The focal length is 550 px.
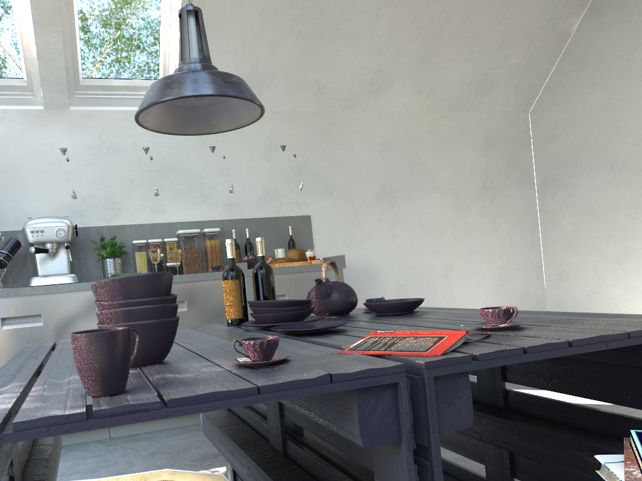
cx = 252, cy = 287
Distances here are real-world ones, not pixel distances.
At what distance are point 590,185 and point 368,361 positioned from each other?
4730 millimetres

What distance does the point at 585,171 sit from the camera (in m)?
4.80

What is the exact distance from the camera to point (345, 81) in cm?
454

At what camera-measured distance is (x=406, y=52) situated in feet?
14.7

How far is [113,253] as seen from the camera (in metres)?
3.94

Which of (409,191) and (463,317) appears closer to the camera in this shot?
(463,317)

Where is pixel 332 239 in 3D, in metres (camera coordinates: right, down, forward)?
(0.68, -0.41, 4.69)

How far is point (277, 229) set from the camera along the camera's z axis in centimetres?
454

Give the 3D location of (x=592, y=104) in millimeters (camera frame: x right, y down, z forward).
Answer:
(2912, -1565, 4685)

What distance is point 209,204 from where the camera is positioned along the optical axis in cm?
439

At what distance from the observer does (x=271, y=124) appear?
4.55 metres

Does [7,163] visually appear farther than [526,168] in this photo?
No

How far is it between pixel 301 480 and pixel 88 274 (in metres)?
3.05

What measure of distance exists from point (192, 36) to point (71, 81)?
102 inches

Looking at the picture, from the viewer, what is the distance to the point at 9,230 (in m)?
3.95

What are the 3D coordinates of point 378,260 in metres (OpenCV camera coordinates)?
(1.10, -0.24, 4.82)

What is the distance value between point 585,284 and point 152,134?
398 centimetres

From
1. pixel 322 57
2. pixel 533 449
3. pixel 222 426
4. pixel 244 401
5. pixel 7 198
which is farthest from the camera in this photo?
pixel 322 57

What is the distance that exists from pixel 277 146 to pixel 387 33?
1224mm

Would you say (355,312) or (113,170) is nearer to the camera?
(355,312)

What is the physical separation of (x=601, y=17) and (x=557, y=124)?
2.93 ft

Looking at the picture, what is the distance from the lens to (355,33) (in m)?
4.25

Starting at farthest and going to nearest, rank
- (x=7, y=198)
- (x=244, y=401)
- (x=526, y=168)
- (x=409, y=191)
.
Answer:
1. (x=526, y=168)
2. (x=409, y=191)
3. (x=7, y=198)
4. (x=244, y=401)
